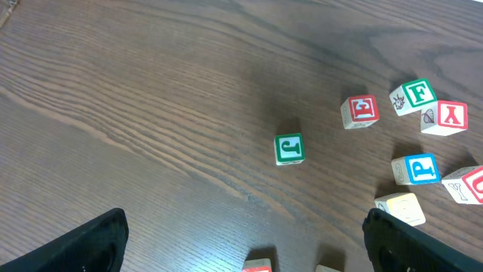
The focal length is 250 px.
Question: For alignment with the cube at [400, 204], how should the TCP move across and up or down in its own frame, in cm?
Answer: 16.1 centimeters to the right and 9.9 centimeters down

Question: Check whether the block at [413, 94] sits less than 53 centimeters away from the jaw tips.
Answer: yes

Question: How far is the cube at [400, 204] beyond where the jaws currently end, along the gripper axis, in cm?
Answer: 12.2 centimeters

